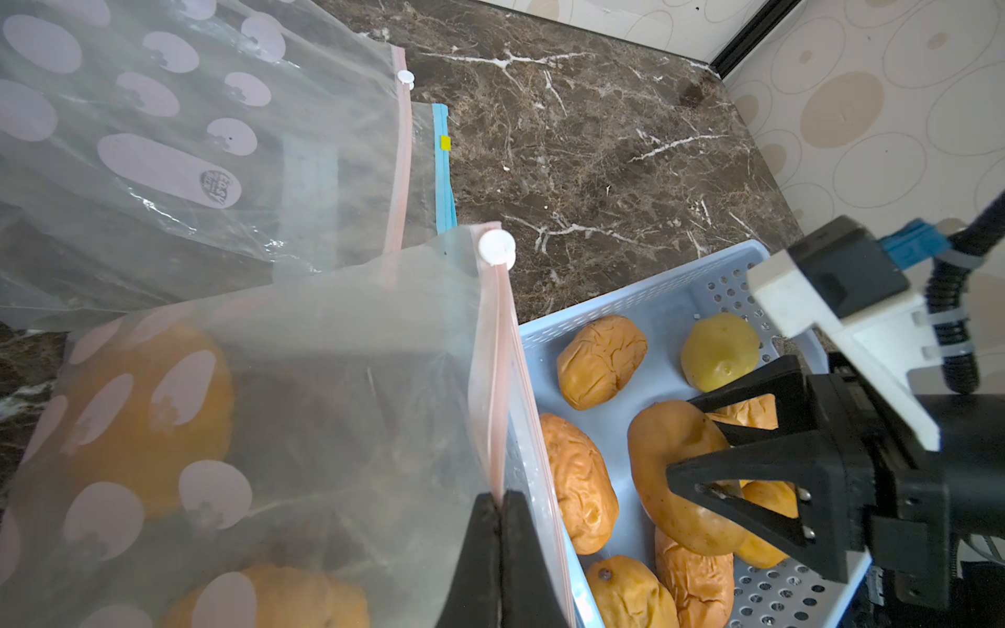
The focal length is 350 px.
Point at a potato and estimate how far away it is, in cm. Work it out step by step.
Location: (602, 356)
Endpoints: (566, 400), (632, 323)
Apparent span = sqrt((632 - 566)^2 + (400 - 323)^2) = 101 px
True span: about 8.4 cm
Depth = focal length * true span / apparent span = 350 * 8.4 / 101 = 29.1 cm
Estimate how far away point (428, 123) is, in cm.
34.9
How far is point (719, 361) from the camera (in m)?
0.338
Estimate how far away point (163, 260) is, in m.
0.195
